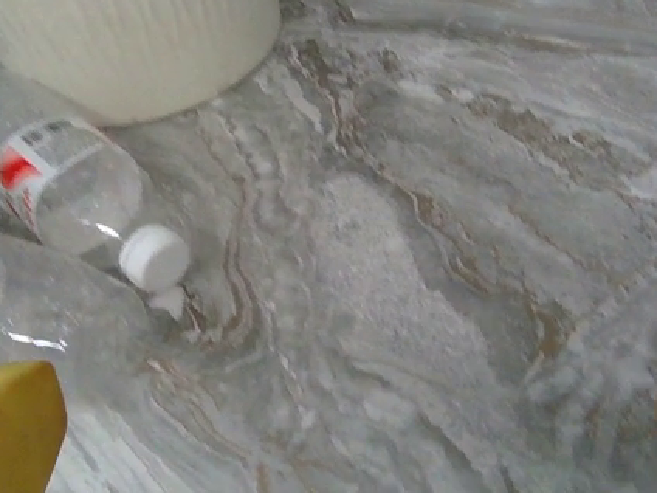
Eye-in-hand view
Q1. The bottle at (76, 188) sits toward which compass direction, east or west, if this photo was taken with the camera level and looking north?
A: east B: west
A1. B

Q2. Suppose the picture were reflected as in a mirror. Where would the bottle at (76, 188) sit relative to the gripper, right or left?
A: right B: left
A2. A

Q3. If I add a logo on one half, which half keeps it off the white cap at (155, 258), right or left?
A: right B: left
A3. A

